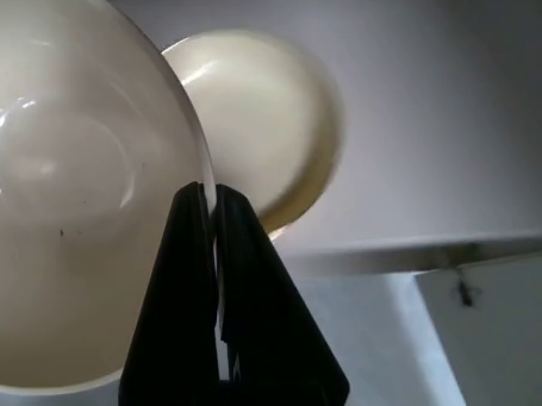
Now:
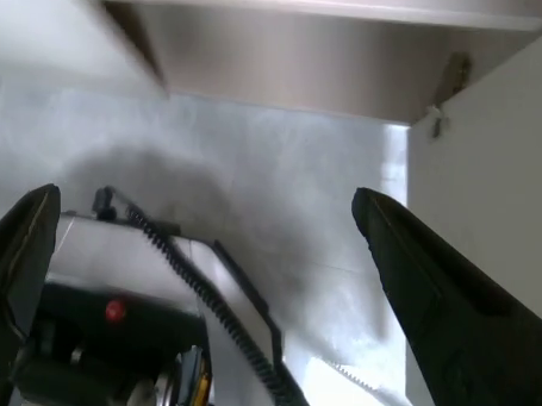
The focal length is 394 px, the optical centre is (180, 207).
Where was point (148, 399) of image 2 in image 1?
out of view
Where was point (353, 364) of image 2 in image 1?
out of view
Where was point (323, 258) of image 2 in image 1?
out of view
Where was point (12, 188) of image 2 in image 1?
out of view
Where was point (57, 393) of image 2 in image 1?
out of view
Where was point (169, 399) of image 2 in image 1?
out of view
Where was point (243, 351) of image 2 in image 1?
out of view
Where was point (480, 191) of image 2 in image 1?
out of view
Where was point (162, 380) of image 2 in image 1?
out of view
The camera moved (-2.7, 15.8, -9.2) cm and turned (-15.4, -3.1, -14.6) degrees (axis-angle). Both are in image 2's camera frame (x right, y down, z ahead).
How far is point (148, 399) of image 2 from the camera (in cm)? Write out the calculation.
Same point in image 1: out of view, so can't triangulate
Depth ≈ 41.1 cm
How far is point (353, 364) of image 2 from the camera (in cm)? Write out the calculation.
Same point in image 1: out of view, so can't triangulate
Depth ≈ 66.9 cm
